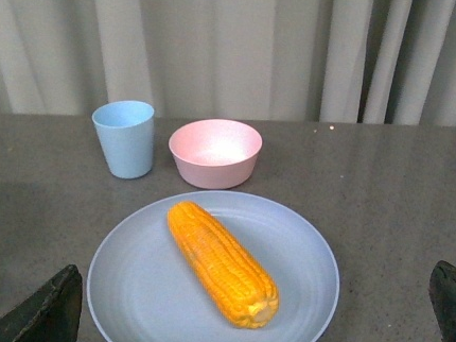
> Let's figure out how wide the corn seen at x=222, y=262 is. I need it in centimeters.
4.8 cm
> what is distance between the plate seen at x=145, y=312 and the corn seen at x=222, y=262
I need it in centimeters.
8.3 cm
